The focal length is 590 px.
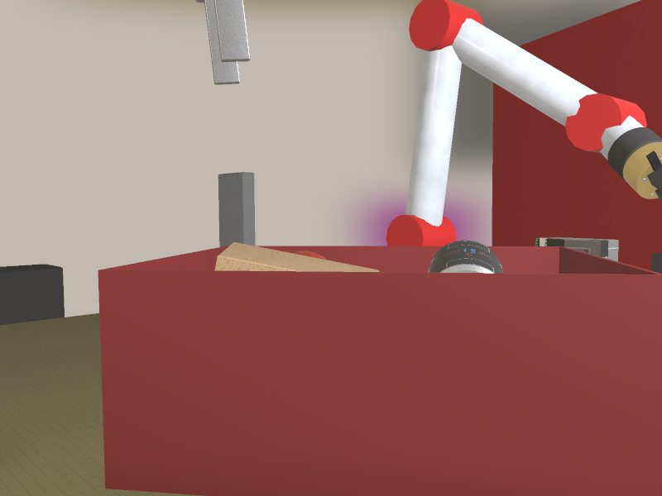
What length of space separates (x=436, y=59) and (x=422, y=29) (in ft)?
0.18

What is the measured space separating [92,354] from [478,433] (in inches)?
26.23

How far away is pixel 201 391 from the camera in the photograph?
0.44 meters

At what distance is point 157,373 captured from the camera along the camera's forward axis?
1.465 feet

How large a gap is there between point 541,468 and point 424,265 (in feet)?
1.07

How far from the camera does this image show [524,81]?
926 mm

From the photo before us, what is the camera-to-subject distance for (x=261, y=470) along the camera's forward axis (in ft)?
1.44

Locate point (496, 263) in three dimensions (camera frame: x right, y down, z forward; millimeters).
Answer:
(151, 14, 543)

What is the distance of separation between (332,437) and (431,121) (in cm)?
68.4

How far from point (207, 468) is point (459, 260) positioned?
0.26 metres

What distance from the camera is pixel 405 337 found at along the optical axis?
416mm

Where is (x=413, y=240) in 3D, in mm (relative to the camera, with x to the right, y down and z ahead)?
(140, -12, 1011)

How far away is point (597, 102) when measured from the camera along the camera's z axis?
2.878ft

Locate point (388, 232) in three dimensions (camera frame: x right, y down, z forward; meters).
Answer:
(0.102, -0.027, 1.053)

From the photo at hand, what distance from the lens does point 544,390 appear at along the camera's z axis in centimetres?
40.3

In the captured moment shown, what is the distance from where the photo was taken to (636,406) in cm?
39.5

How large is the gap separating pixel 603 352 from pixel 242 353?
25.0 centimetres

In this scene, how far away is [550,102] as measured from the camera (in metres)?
0.92

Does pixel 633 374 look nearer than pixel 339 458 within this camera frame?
Yes

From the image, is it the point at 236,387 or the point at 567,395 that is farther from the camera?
the point at 236,387

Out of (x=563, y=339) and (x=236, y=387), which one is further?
(x=236, y=387)
